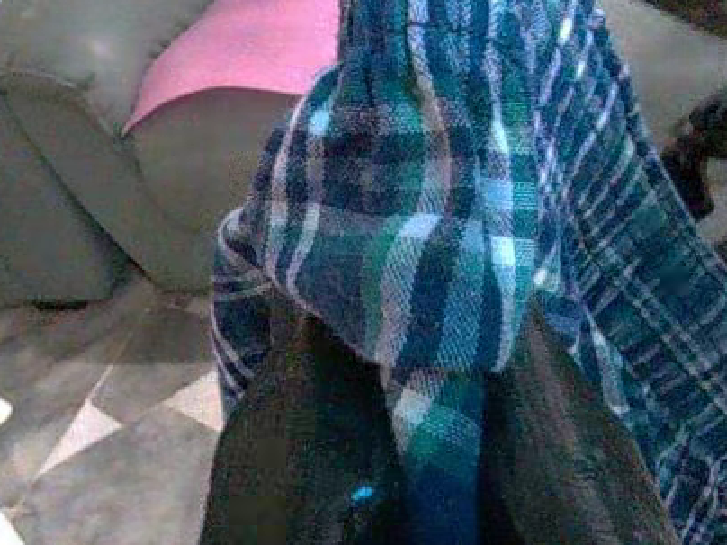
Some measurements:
Not the pixel distance, the real one: how far is the spot at [474, 380] from the plaid at pixel [461, 168]? [mm] Tell me briefly.
=> They're about 19 millimeters apart.
please estimate depth for the plaid at pixel [461, 168]
[mm] Tell me briefly.
=> Its depth is about 66 millimeters.
Which of the spot at [425, 49] and the spot at [646, 339] is at the front, depth-wise? Tell me briefly.
=> It looks like the spot at [425, 49] is nearer.
distance the spot at [78, 407] and the spot at [425, 234]
[mm] Tell me briefly.
=> Around 1181 millimeters.
What depth would a depth sensor at the camera report for the spot at [403, 398]? [mm] Tell me briefly.
=> 63 millimeters or so.
Say the depth of the spot at [474, 380]. [mm] Tell me briefly.
=> Roughly 63 millimeters from the viewpoint.
Guess how far the spot at [425, 234] is from the lens. [mm] Tell me briefly.
=> 63 millimeters or so.
